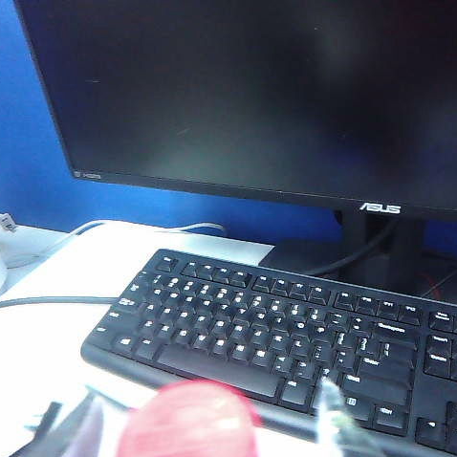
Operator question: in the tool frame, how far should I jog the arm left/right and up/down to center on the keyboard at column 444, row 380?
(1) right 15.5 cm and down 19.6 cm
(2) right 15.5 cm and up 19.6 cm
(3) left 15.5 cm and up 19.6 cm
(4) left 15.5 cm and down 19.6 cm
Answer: (1) right 15.5 cm and down 19.6 cm
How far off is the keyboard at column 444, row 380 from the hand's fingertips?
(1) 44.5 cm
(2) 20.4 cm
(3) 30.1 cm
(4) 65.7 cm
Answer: (3) 30.1 cm
